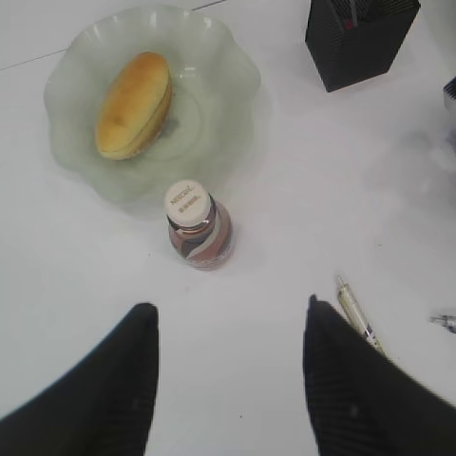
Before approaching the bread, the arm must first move 3.6 inches left and 0.2 inches up.
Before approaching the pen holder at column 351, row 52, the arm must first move 4.6 inches right and 2.1 inches up.
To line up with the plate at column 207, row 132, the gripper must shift left.
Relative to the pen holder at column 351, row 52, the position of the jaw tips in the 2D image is lower.
